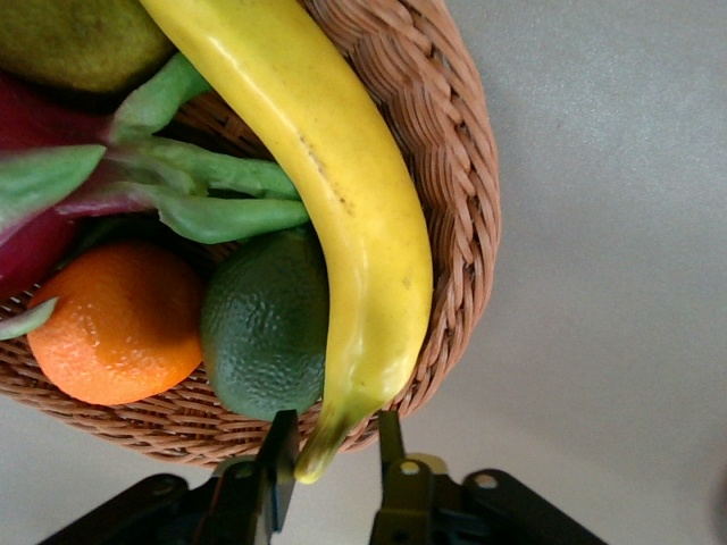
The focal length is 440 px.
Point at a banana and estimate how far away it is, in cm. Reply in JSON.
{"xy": [261, 51], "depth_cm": 13.1}
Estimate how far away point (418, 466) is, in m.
0.117
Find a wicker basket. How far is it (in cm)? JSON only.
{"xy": [404, 50], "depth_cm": 12.5}
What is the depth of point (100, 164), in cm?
15.3
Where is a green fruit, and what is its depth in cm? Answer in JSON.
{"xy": [266, 300], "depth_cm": 16.3}
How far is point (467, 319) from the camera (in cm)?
15.8
